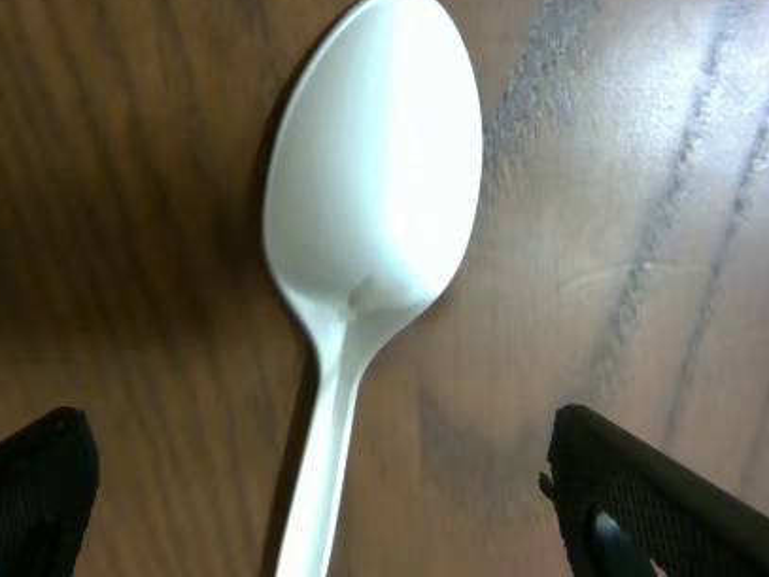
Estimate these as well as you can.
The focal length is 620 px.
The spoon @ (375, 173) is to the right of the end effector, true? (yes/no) Yes.
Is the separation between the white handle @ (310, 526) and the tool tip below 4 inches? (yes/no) Yes.
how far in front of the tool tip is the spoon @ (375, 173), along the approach 2.9 centimeters.
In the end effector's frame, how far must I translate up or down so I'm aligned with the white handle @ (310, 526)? Down: 4.8 centimeters.
